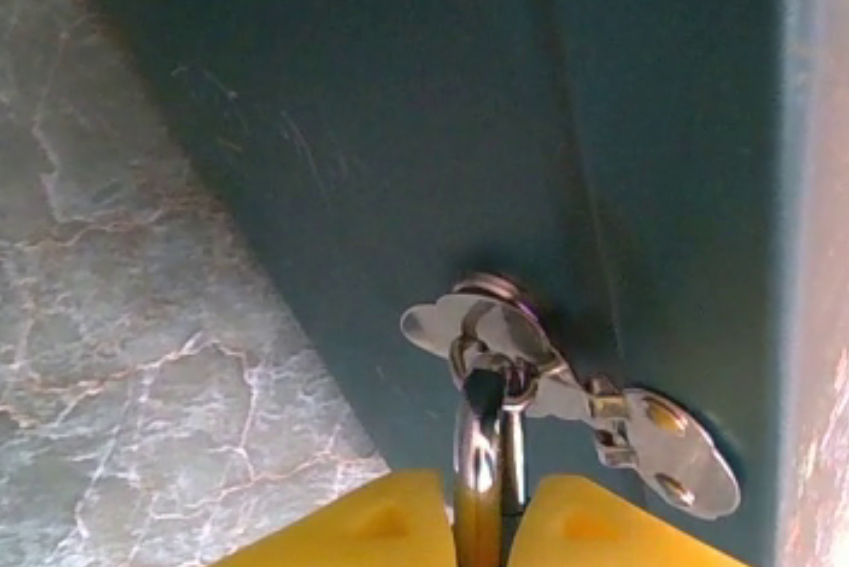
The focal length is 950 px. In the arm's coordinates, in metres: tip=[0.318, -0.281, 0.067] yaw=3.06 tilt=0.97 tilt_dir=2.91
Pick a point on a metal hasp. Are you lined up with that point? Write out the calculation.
Metal hasp: at (486, 329)
Where the gripper would land if lowered vertically: (130, 327)
Error right in the image ≈ 0.010 m
Error up in the image ≈ 0.017 m
Image right, in the arm's axes = (cos(yaw), sin(yaw)) = (cos(3.06), sin(3.06)) = (-0.997, 0.082)
Image up, in the arm's axes = (-sin(yaw), cos(yaw)) = (-0.082, -0.997)
Move = error right · image right + error up · image up = 0.010 · (-0.997, 0.082) + 0.017 · (-0.082, -0.997) = (-0.011, -0.016) m
Goal = tip + move = (0.318, -0.281) + (-0.011, -0.016) = (0.307, -0.297) m
Distance to move = √((-0.011)² + (-0.016)²) = 0.019 m
Lined up (within 0.02 m)? 0.019 < 0.02, so yes
